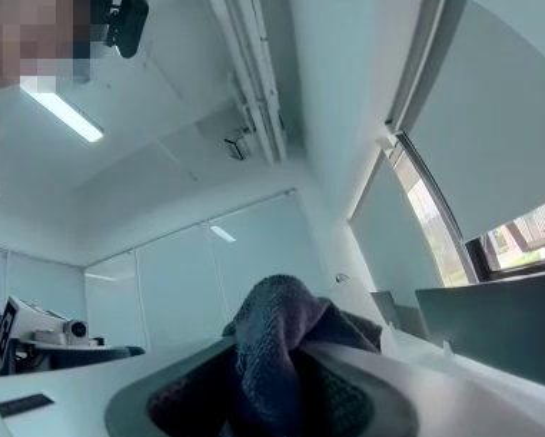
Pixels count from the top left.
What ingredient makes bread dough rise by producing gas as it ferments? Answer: Yeast
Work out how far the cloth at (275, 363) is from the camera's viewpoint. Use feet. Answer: around 0.2 ft
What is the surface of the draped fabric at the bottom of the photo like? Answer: It has a bumpy, woven-looking texture.
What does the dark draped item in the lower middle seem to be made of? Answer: Soft fabric
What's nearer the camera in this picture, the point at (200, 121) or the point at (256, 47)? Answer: the point at (256, 47)
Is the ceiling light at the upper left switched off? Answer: No, the ceiling light is glowing.
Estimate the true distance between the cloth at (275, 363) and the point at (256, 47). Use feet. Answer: around 6.0 ft
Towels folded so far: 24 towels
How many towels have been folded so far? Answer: 24 towels have been folded so far.
